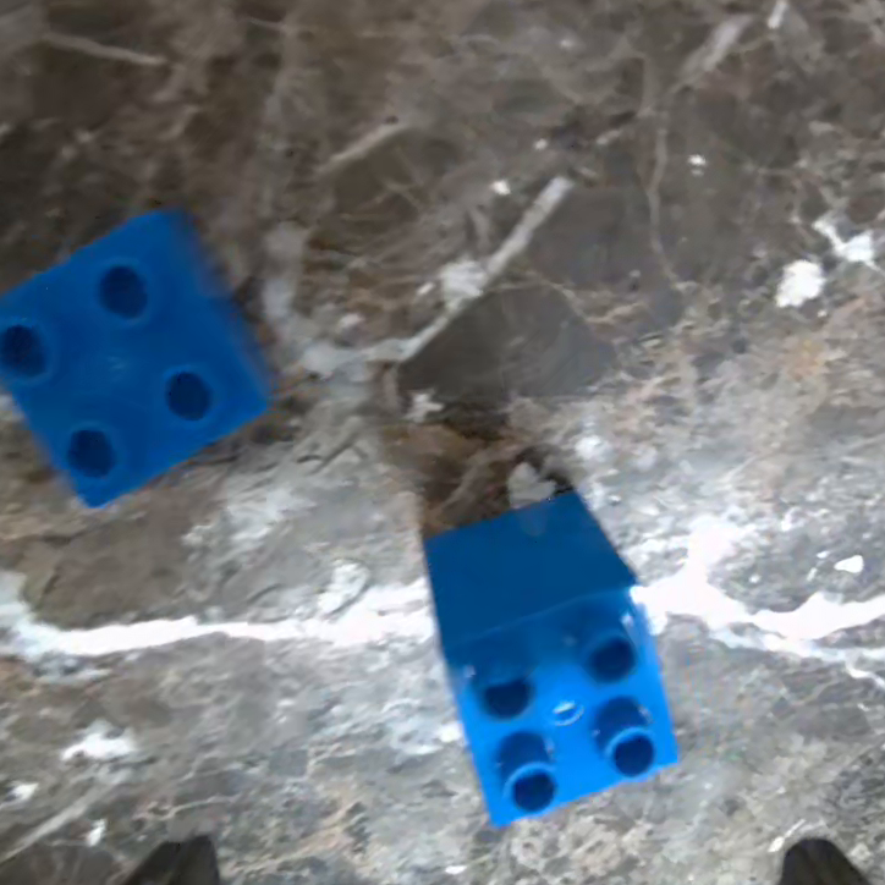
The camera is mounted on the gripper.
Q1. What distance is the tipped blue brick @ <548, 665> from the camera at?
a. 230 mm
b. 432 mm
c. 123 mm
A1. c

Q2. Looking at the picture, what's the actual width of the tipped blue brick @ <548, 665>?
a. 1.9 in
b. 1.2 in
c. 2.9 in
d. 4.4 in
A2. b

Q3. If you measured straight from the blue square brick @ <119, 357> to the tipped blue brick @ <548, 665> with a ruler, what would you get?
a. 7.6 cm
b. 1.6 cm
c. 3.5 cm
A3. a

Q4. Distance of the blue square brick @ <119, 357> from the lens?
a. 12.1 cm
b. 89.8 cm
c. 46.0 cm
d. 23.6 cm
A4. a

